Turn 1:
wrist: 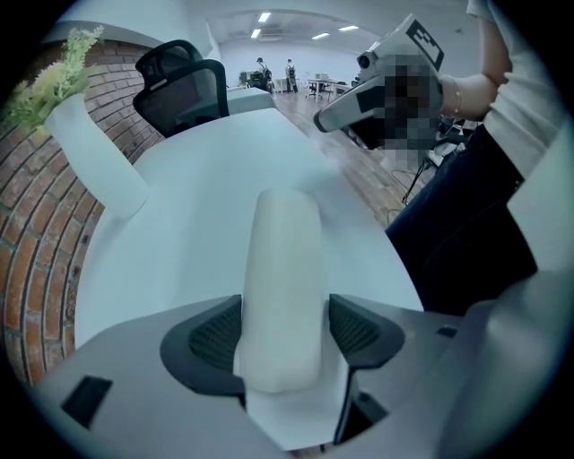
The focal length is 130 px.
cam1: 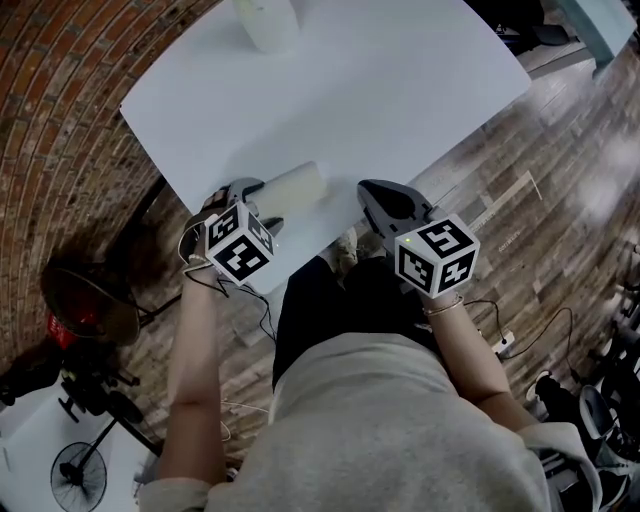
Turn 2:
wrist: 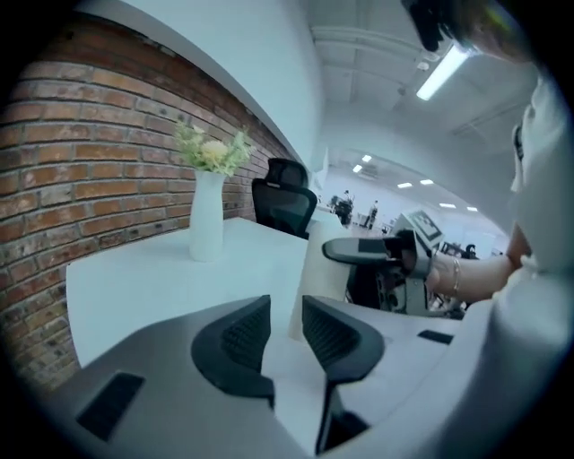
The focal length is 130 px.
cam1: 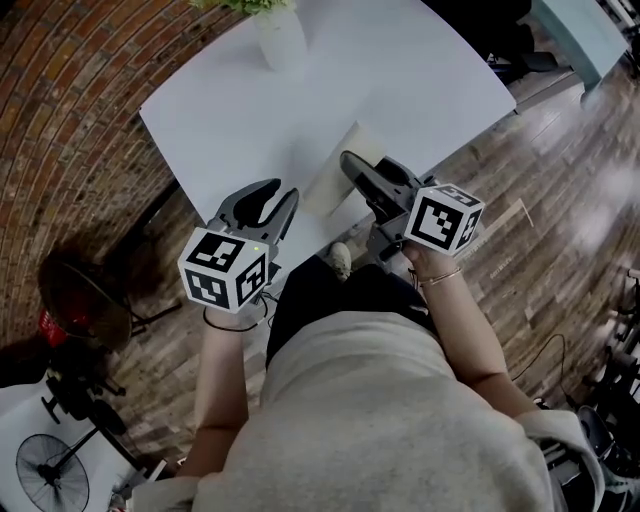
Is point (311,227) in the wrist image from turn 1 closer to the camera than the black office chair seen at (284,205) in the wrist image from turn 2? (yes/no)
yes
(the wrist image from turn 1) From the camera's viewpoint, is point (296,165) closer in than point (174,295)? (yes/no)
no
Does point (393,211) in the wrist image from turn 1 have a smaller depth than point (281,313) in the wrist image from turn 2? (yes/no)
no
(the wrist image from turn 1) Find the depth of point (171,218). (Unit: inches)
6.5 inches
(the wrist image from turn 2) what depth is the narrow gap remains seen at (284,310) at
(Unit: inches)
10.4 inches
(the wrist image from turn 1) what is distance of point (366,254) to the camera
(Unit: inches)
5.2 inches
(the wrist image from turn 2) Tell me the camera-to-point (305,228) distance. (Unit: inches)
34.1 inches
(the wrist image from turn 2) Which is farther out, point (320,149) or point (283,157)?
point (320,149)
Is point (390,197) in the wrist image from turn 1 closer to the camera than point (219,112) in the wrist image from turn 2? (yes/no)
no
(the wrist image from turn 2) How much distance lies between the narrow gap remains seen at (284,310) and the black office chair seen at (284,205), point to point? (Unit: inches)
26.2 inches
